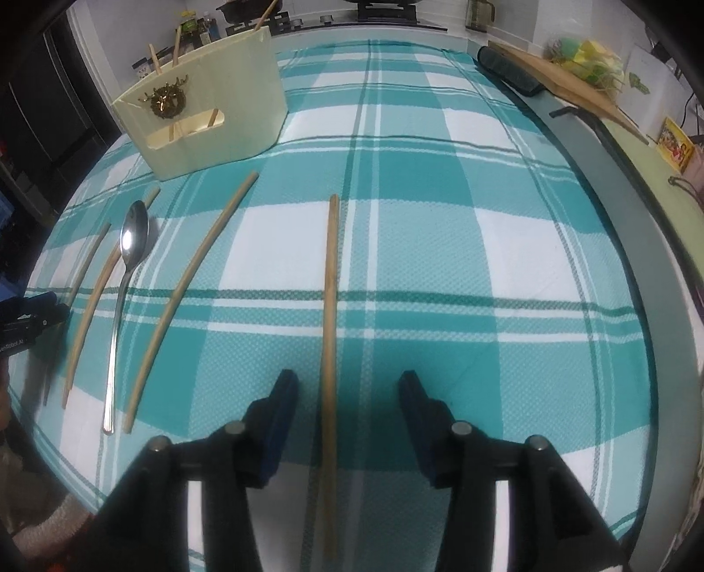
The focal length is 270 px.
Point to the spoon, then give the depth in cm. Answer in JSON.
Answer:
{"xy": [128, 273], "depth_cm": 18.0}

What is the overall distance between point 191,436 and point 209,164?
9.93 inches

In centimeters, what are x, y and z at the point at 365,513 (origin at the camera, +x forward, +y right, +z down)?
(10.7, 0.9, 10.6)

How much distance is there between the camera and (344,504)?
0.360ft

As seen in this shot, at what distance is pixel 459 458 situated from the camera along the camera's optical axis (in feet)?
0.211

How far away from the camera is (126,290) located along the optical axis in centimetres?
17.5

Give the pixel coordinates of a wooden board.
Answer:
[567, 83]

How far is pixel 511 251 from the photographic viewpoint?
16.2cm

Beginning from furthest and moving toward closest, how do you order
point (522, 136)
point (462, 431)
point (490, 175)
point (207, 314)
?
point (522, 136) > point (490, 175) > point (207, 314) > point (462, 431)

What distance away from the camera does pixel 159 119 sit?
0.534 feet

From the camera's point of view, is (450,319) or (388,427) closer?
(388,427)

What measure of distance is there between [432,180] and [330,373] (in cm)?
16.7

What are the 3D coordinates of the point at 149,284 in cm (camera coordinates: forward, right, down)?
(17.8, -16.1, -1.6)

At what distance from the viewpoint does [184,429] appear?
0.426 feet

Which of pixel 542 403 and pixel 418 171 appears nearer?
pixel 542 403

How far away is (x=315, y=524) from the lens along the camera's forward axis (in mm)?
105

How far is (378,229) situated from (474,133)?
185mm

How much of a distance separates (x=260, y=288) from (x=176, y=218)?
13.1cm

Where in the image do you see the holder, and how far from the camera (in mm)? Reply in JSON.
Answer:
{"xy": [211, 110], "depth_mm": 173}

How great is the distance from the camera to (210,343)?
0.502ft
